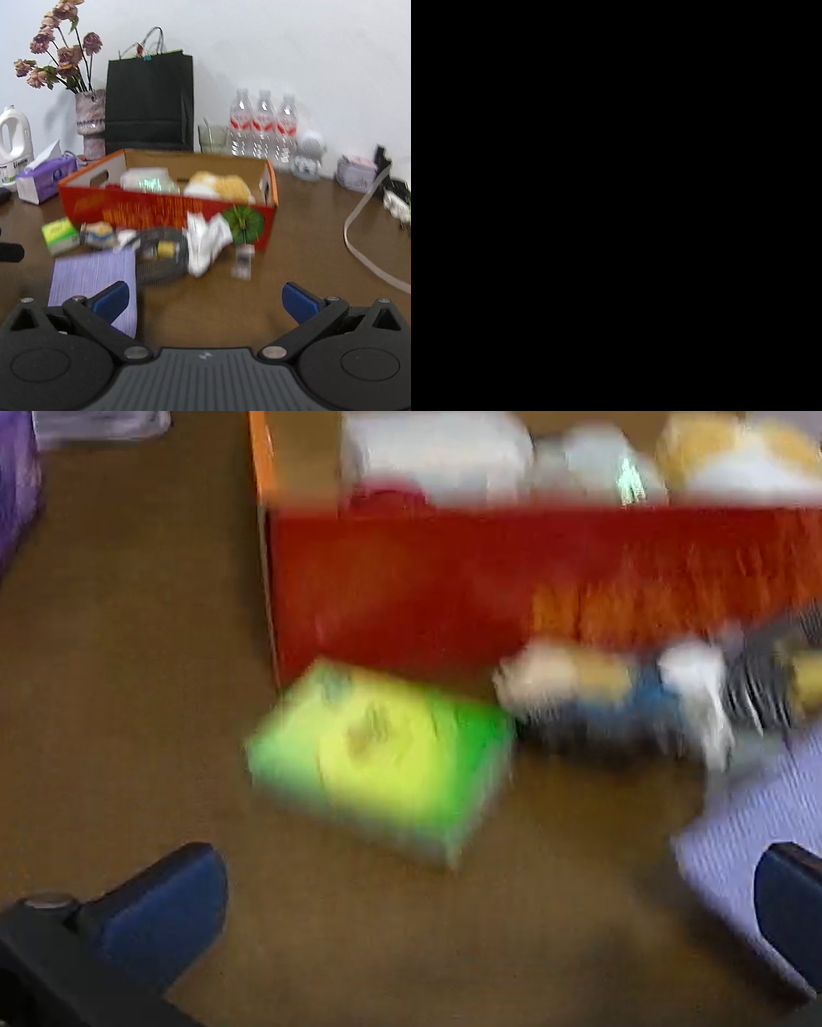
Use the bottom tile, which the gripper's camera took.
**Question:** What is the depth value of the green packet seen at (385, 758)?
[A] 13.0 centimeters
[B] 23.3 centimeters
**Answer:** [B]

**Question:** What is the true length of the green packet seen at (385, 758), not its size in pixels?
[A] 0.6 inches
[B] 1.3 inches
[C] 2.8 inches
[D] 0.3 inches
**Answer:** [C]

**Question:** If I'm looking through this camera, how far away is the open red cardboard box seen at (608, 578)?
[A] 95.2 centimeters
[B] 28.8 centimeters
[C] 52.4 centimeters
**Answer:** [B]

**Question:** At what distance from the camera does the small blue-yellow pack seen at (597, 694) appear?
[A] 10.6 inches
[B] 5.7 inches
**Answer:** [A]

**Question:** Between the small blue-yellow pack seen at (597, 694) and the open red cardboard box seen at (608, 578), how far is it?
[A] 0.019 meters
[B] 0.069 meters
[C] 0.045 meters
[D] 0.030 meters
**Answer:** [C]

